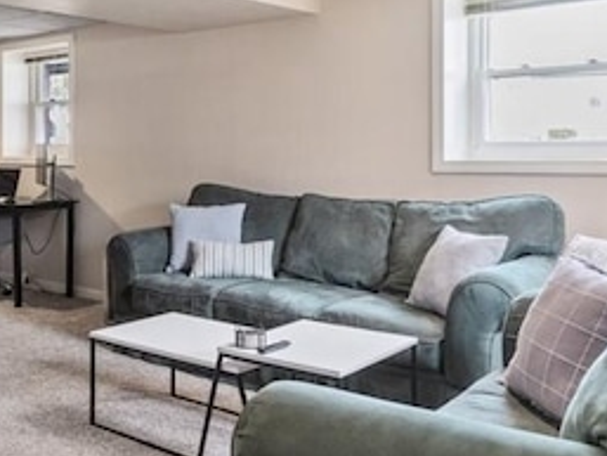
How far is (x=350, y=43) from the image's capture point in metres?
4.63

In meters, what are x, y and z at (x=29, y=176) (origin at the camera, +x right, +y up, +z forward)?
(-2.31, 0.42, 6.25)

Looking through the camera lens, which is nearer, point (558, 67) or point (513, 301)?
point (513, 301)

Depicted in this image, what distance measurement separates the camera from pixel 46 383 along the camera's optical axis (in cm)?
373

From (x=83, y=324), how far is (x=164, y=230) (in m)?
0.88

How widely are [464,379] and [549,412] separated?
110 centimetres

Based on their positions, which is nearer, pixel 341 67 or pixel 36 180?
pixel 341 67

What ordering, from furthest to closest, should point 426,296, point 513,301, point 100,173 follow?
point 100,173
point 426,296
point 513,301

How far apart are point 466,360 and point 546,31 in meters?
1.88

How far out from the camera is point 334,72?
470 centimetres

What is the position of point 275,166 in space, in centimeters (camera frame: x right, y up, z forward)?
(-19, 40, 500)

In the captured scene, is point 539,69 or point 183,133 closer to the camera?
point 539,69

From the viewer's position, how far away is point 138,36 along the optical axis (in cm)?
552

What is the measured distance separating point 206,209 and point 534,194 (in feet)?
5.93

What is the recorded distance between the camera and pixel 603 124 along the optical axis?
412 centimetres

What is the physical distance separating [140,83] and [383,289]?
8.13 ft

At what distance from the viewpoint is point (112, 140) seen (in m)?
5.77

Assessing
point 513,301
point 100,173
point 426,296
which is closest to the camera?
point 513,301

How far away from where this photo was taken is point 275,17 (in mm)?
4810

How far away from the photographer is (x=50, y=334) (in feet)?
15.4

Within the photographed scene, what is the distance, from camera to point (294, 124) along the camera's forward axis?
16.0 ft

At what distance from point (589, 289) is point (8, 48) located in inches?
213

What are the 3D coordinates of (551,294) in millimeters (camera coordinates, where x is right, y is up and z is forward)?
(683, -172, 2448)
